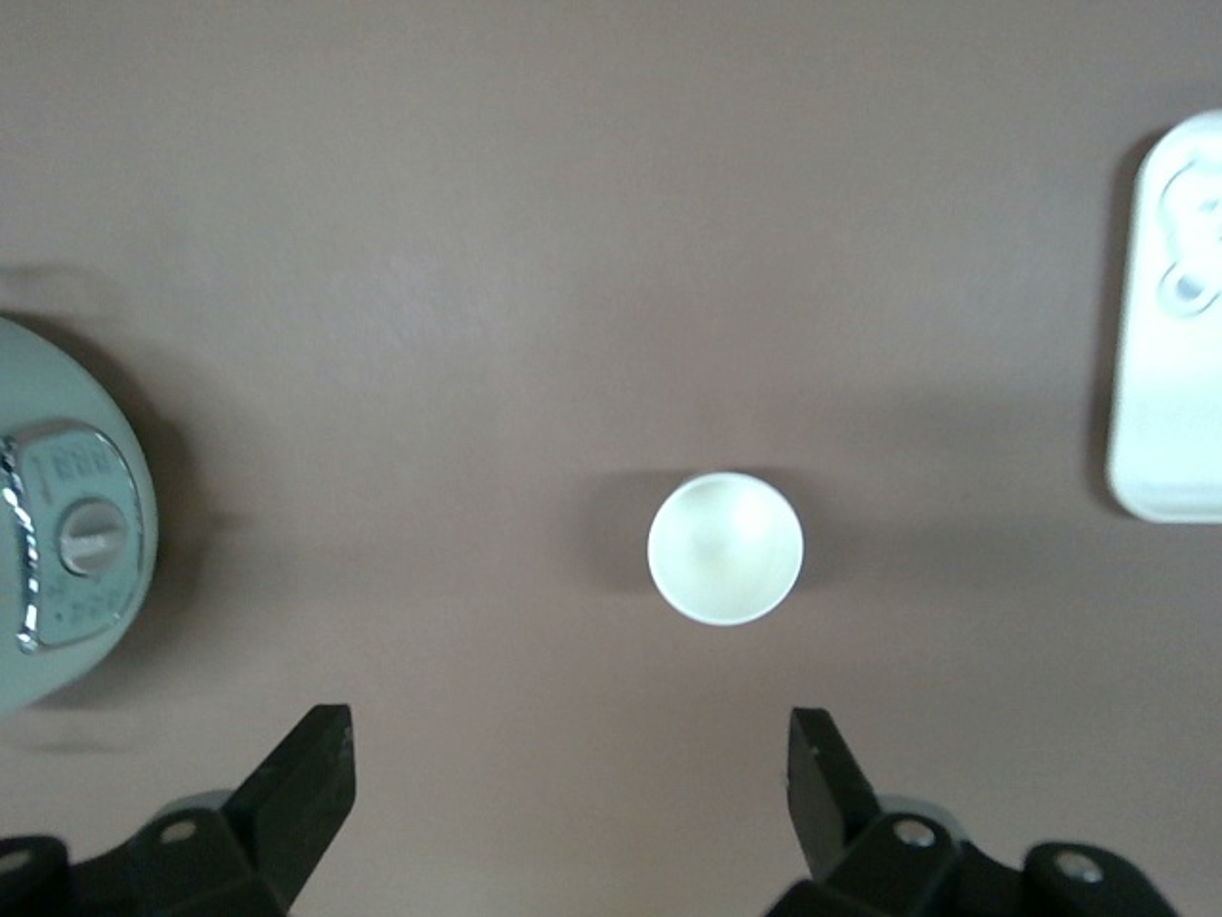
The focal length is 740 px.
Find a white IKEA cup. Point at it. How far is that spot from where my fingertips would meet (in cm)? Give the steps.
Where the fingertips would meet: pixel (570, 746), depth ≈ 16.4 cm
White IKEA cup: pixel (722, 533), depth ≈ 36.8 cm
Ahead = object depth − fingertip depth = 36.8 − 16.4 = 20.4 cm
Right of the fingertips ≈ 6.3 cm
Down from the fingertips ≈ -2.9 cm
Straight-line distance = √(ahead² + right² + down²) = √(20.4² + 6.3² + (-2.9)²) = 21.5 cm
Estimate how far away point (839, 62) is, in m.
0.41
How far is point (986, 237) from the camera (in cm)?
42.0
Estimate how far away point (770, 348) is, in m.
0.44
